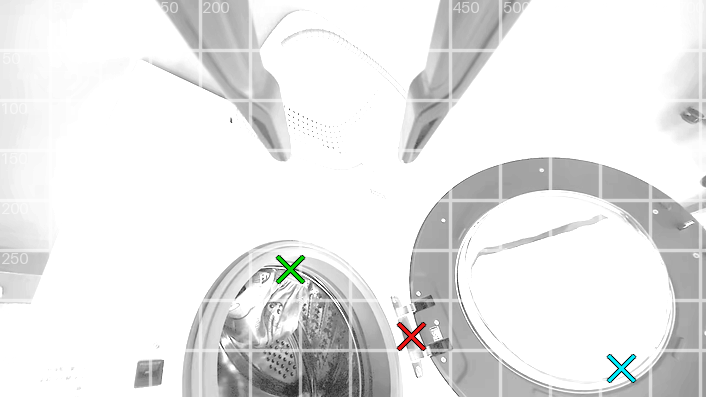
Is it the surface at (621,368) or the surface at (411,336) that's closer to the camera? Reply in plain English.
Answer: The surface at (621,368) and the surface at (411,336) differ in depth, and the closer of them is the surface at (621,368).
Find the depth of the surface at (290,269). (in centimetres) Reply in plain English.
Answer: The range from the camera to the surface at (290,269) is 47.2 centimetres.
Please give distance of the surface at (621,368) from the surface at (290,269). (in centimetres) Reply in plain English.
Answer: The vector from the surface at (621,368) to the surface at (290,269) has a length of 49.1 centimetres.
